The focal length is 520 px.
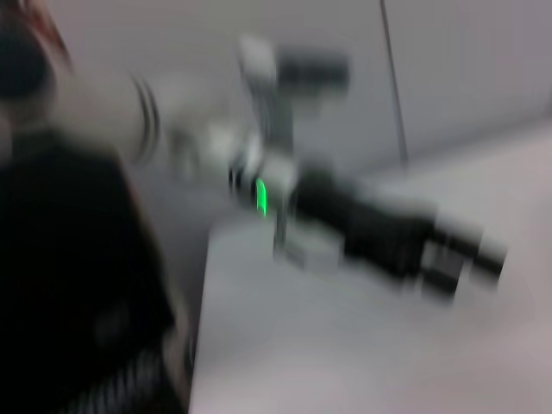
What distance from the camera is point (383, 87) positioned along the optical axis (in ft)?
2.468

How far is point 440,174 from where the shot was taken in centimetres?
75.6

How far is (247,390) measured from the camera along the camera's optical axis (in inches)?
20.95

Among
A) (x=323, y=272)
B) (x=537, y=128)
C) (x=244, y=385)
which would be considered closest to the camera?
(x=244, y=385)

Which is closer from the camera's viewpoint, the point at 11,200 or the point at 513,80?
the point at 11,200

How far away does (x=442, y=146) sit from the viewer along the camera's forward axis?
0.801m

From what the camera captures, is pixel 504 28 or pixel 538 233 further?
pixel 504 28

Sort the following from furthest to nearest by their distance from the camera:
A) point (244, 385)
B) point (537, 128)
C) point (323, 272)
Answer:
point (537, 128), point (323, 272), point (244, 385)

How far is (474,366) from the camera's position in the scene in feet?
1.557

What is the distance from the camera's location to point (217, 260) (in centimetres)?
75.0

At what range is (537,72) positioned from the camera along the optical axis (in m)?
0.739

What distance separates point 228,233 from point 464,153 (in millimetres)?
379

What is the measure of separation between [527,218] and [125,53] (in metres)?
0.560

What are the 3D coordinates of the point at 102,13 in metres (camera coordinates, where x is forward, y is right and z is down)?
(0.693, -0.236, -0.257)

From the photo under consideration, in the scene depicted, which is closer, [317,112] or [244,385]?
[244,385]

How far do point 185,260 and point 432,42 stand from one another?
1.690ft

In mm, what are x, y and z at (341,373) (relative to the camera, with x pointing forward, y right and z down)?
(514, 58, 161)

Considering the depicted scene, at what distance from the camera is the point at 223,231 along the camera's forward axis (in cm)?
82.2

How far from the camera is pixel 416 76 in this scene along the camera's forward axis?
2.441ft

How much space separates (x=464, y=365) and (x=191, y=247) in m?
0.517

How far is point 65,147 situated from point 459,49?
530 millimetres

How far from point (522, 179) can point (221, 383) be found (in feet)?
1.498

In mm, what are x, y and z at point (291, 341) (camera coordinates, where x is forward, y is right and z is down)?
(569, 11, 145)
